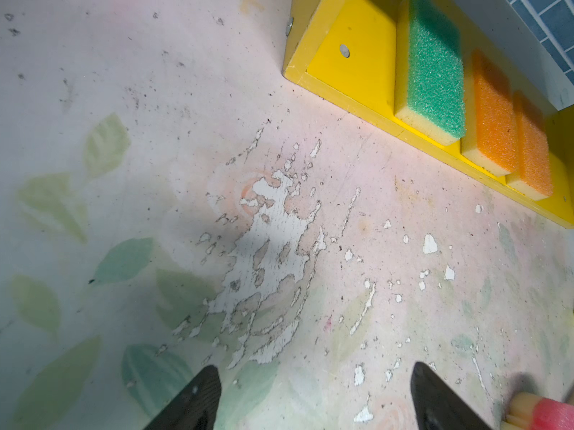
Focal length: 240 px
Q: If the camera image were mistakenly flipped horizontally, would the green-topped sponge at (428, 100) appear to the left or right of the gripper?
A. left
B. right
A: A
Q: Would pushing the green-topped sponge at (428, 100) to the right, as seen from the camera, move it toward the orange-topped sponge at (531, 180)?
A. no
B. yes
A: B
